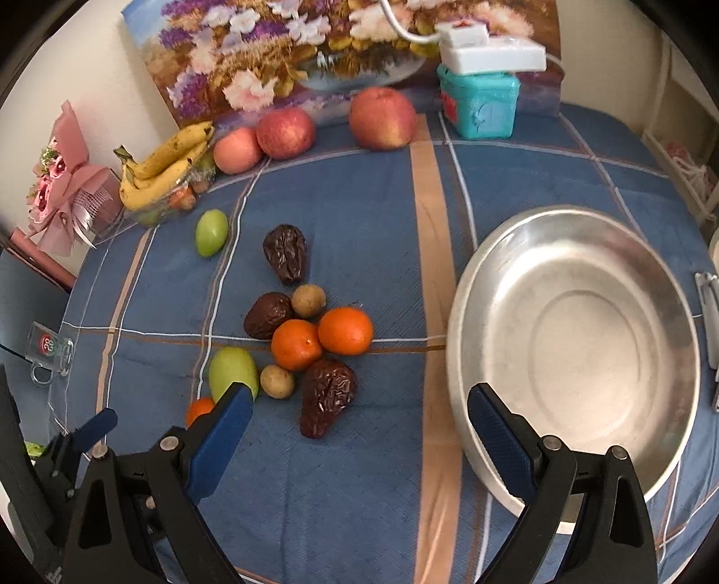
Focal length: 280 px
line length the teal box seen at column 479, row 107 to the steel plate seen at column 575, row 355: 25.6 centimetres
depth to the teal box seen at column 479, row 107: 21.3 centimetres
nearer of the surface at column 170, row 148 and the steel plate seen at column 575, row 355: the steel plate seen at column 575, row 355
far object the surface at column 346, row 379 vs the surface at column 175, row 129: the surface at column 175, row 129
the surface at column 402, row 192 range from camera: 23.4 centimetres
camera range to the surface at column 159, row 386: 22.5 centimetres
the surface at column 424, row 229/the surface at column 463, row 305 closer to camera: the surface at column 463, row 305
